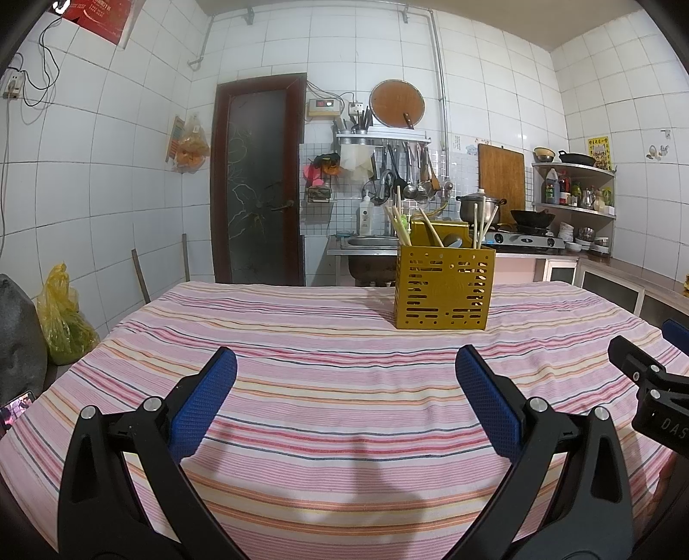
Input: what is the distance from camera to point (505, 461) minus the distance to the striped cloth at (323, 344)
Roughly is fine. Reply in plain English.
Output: About -8 in.
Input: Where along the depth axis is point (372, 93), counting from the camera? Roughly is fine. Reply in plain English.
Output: Approximately 57 in.
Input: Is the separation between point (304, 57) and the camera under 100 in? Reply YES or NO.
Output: YES
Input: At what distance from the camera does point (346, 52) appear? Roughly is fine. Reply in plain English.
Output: Roughly 54 in.
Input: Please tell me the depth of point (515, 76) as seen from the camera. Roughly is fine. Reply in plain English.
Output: Approximately 55 in.
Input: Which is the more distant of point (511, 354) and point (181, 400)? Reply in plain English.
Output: Point (511, 354), it's more distant.
